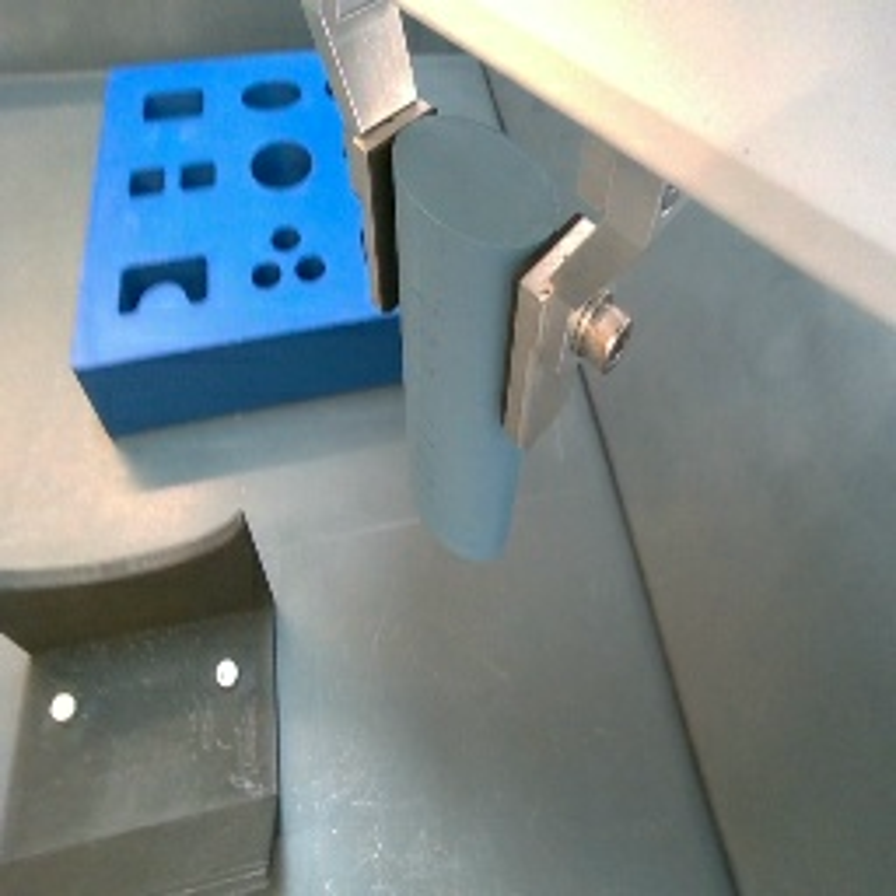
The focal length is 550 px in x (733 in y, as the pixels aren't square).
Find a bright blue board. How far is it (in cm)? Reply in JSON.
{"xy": [225, 271], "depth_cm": 32.9}
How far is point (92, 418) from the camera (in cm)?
33.8
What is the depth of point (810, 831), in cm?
23.3
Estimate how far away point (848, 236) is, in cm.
6.0
